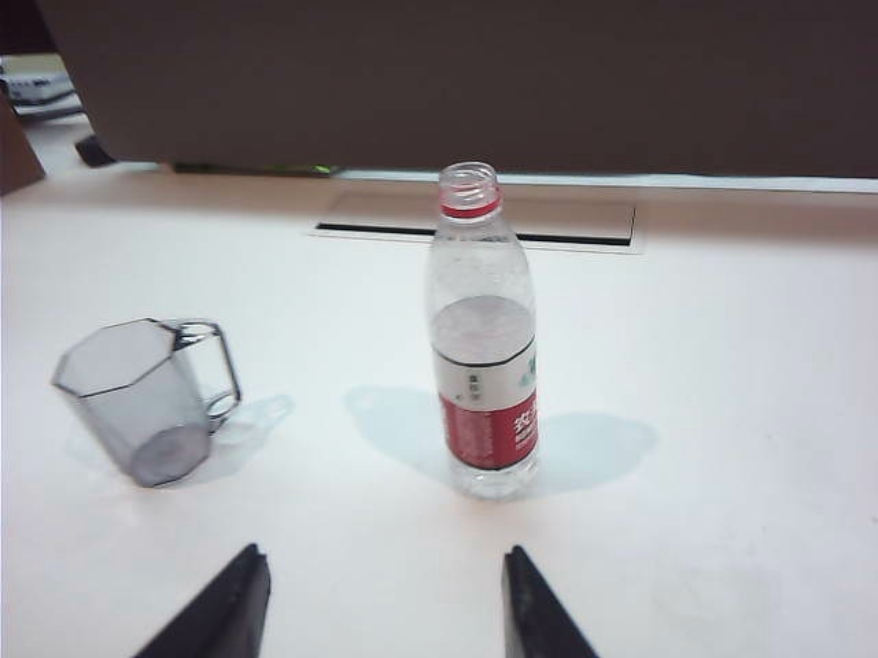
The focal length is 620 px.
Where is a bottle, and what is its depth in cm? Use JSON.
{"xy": [480, 291], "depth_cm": 32.1}
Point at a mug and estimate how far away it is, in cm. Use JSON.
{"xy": [159, 407], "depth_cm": 42.6}
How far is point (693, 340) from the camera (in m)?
0.53
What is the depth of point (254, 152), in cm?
88.6
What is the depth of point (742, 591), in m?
0.36
